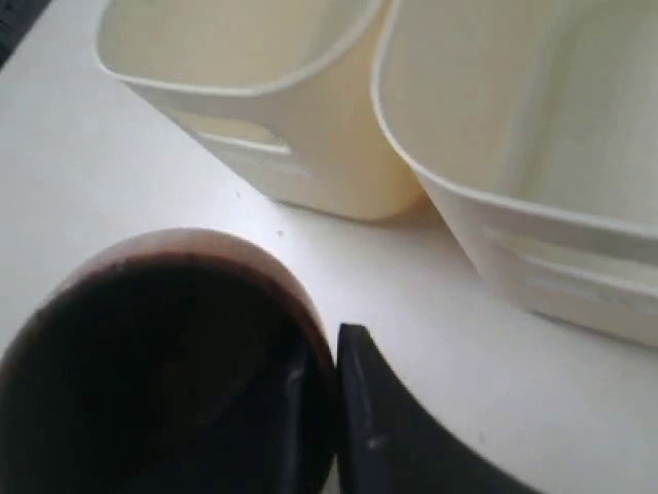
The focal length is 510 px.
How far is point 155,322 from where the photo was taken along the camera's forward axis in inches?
5.06

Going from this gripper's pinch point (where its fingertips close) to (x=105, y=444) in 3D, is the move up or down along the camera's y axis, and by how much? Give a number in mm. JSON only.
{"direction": "down", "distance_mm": 20}

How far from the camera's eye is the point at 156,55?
0.305 m

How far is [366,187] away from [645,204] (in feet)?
0.472

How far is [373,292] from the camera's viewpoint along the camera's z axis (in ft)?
1.018

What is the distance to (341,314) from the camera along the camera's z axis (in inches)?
12.32

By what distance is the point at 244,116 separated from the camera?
23.0cm

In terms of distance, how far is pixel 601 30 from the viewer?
31.4cm

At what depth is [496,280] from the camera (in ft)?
0.792

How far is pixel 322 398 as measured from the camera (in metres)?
0.101

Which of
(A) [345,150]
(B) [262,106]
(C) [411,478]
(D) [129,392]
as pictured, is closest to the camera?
(C) [411,478]

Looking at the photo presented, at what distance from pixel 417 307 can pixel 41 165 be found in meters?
0.433

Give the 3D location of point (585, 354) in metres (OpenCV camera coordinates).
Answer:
(0.126, 0.063, 0.250)

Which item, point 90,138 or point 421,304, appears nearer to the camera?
point 421,304

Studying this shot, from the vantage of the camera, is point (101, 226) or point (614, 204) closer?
point (614, 204)

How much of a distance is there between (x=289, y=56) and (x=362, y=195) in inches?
6.55

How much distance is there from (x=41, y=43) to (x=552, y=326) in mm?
679

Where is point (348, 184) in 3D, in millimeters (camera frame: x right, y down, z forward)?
(11, -23, 281)

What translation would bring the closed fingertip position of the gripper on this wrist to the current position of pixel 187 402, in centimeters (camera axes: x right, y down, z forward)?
(-3.6, 1.5, 1.4)

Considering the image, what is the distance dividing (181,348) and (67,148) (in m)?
0.464

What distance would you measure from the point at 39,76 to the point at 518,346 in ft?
2.020

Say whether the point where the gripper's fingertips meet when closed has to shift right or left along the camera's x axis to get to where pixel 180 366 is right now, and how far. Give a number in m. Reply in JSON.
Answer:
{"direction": "left", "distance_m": 0.038}

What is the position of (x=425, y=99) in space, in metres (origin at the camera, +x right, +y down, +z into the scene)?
(0.041, -0.053, 0.212)

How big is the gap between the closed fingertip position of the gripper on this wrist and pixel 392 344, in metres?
0.180

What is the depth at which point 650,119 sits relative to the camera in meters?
0.280

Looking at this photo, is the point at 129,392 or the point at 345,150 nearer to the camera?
the point at 129,392

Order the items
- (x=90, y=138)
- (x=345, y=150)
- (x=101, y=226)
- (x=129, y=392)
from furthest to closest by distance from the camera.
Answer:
(x=90, y=138) > (x=101, y=226) > (x=345, y=150) > (x=129, y=392)
